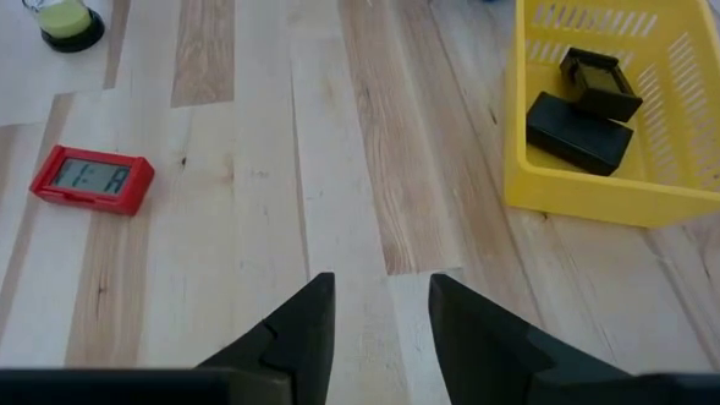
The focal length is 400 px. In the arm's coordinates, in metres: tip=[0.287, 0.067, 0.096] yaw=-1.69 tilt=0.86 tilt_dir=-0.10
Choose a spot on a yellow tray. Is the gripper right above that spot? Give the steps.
Yellow tray: pixel (691, 120)
Spot straight below the gripper: (370, 360)
Offset right in the image ≈ 0.184 m
Offset up in the image ≈ 0.123 m
Image right, in the arm's axes = (cos(yaw), sin(yaw)) = (cos(-1.69), sin(-1.69)) = (-0.119, -0.993)
Image up, in the arm's axes = (-sin(yaw), cos(yaw)) = (0.993, -0.119)
Move = offset right × image right + offset up × image up = 0.184 × (-0.119, -0.993) + 0.123 × (0.993, -0.119) = (0.100, -0.197) m
Goal = tip + move = (0.287, 0.067) + (0.100, -0.197) = (0.387, -0.130) m
Distance to move = √(0.100² + (-0.197)²) = 0.221 m
Lined up (within 0.02 m)? 0.221 ≥ 0.02, so no
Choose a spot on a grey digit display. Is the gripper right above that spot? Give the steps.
Grey digit display: pixel (91, 176)
Spot straight below the gripper: (370, 360)
Offset right in the image ≈ -0.173 m
Offset up in the image ≈ 0.107 m
Image right, in the arm's axes = (cos(yaw), sin(yaw)) = (cos(-1.69), sin(-1.69)) = (-0.119, -0.993)
Image up, in the arm's axes = (-sin(yaw), cos(yaw)) = (0.993, -0.119)
Move = offset right × image right + offset up × image up = -0.173 × (-0.119, -0.993) + 0.107 × (0.993, -0.119) = (0.127, 0.159) m
Goal = tip + move = (0.287, 0.067) + (0.127, 0.159) = (0.414, 0.226) m
Distance to move = √(0.127² + 0.159²) = 0.203 m
Lined up (within 0.02 m)? 0.203 ≥ 0.02, so no
